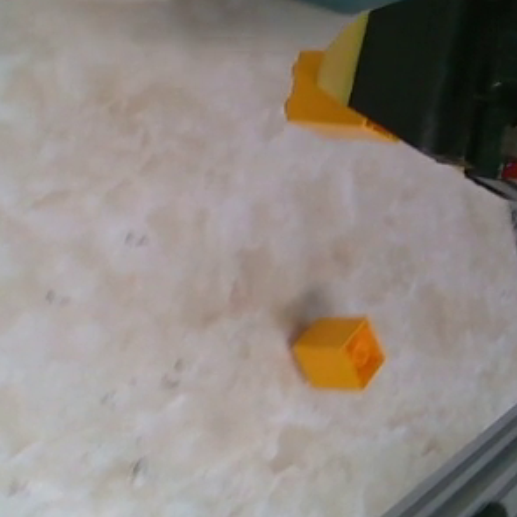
Which way should the orange lego located at x=339, y=356 slide to get closer to the centre of the photo, left or right?
left
Suppose the orange lego located at x=339, y=356 and a cup placed at the exact middle of the image trade positions. Which way does the orange lego located at x=339, y=356 travel, left or right?
left
